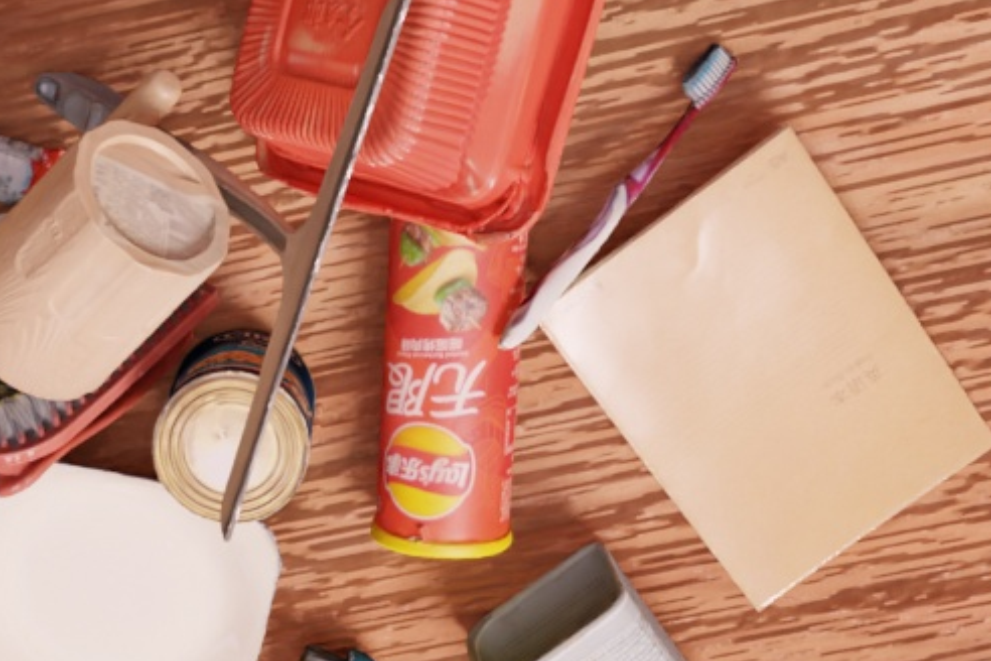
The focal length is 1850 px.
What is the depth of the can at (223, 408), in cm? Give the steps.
Edges: (241, 328), (241, 522)
True size ≈ 9.5 cm
Size in the image = 522 - 328 = 194 px
Distance from the camera = focal length × true size / size in the image = 1850 × 9.5 / 194 = 90.6 cm
